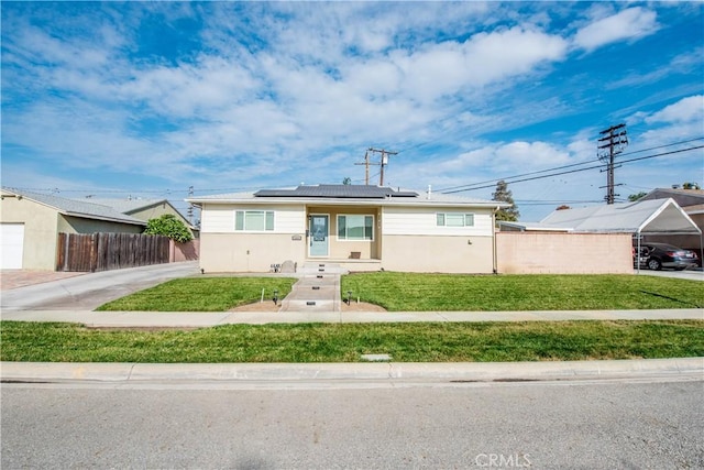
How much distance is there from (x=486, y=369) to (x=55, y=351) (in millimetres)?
6555

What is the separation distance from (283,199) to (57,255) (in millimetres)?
11597

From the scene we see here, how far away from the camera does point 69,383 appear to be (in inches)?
196

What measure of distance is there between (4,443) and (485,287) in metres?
11.8

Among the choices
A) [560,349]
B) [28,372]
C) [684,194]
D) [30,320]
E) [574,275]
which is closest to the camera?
[28,372]

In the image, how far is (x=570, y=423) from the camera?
3.87m

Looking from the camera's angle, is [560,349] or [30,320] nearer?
[560,349]

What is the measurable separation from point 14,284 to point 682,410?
60.3 ft

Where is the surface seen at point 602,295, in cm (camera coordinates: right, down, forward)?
(767, 185, 1141)

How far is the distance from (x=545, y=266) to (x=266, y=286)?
13035 mm

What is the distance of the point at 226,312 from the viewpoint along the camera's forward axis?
9.09m

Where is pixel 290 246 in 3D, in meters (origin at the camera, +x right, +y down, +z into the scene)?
(-2.79, 0.50, 17.00)

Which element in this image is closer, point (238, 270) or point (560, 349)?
point (560, 349)

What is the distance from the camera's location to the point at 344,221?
19.0 metres

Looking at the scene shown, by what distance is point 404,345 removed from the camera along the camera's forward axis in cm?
627

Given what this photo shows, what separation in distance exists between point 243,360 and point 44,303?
27.6 feet

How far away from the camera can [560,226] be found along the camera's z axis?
27547 mm

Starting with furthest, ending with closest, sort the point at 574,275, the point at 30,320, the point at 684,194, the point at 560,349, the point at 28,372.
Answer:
the point at 684,194 → the point at 574,275 → the point at 30,320 → the point at 560,349 → the point at 28,372

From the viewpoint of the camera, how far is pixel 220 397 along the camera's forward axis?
447cm

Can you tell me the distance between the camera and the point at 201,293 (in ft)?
36.4

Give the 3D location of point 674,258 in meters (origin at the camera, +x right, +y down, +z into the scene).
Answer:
(17.91, 1.28, 20.66)

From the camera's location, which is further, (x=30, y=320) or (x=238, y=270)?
(x=238, y=270)

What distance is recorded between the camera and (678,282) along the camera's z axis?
1439 cm
